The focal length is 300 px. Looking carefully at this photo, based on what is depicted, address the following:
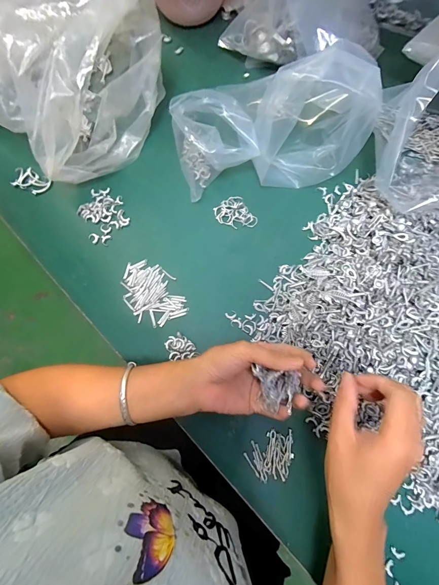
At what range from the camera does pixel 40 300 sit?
3.784 ft

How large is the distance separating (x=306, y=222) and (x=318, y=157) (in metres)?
0.087

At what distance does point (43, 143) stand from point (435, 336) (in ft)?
1.658

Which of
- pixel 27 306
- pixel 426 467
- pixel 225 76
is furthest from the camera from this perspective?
pixel 27 306

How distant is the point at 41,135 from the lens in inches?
13.92

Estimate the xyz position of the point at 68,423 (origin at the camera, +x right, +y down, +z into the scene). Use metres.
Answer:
(-0.148, 0.128, 0.296)

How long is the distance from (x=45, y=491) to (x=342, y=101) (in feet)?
1.808

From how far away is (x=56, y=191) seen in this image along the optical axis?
0.429m

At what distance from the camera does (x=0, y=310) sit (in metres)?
1.216

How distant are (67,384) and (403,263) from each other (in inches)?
15.47

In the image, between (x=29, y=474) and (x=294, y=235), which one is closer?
(x=29, y=474)

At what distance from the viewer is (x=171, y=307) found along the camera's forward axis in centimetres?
38.7

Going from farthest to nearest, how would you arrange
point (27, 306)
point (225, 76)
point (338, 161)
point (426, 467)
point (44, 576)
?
point (27, 306) > point (225, 76) > point (338, 161) > point (426, 467) > point (44, 576)

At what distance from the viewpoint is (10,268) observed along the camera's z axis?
4.039 feet

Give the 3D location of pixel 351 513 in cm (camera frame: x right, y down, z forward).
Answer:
(10.2, 17.1, 23.4)

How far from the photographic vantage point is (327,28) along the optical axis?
1.364 feet

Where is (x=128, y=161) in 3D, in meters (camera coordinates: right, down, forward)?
(-0.131, -0.189, 0.437)

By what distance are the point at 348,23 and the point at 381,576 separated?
2.103ft

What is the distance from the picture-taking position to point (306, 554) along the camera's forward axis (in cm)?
31.7

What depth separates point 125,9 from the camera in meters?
0.326

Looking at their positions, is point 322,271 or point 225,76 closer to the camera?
point 322,271

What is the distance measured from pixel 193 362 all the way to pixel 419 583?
32.7 cm

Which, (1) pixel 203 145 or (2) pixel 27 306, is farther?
(2) pixel 27 306
